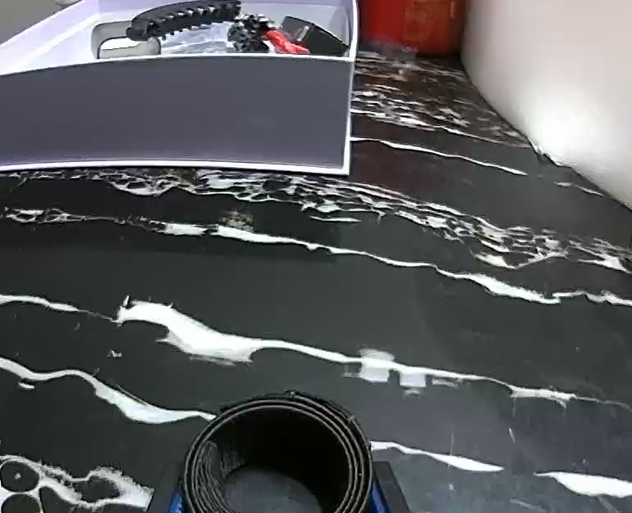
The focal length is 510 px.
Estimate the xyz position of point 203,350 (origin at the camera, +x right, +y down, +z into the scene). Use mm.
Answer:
(-36, 30, 156)

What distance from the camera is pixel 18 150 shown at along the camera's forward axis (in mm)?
239

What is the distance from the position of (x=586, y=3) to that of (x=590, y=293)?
0.17 meters

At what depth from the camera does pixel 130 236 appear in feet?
0.66

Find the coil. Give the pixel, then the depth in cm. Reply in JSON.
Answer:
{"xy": [277, 487], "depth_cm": 12.2}

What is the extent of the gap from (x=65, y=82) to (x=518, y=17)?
0.893ft

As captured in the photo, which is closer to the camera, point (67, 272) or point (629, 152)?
point (67, 272)

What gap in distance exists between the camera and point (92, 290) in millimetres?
175

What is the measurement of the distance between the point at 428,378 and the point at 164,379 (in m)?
0.08

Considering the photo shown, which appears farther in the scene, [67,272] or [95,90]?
[95,90]

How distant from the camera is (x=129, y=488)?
0.12 m

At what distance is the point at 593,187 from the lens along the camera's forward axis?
0.859ft

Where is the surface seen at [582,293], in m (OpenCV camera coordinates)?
(0.112, 0.011, 0.190)

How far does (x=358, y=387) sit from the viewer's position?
0.15 metres

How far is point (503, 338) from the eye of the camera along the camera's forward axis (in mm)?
168

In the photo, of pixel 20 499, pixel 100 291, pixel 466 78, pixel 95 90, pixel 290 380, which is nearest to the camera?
pixel 20 499

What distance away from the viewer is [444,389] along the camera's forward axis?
0.15 m

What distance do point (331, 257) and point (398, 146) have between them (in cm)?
10.6
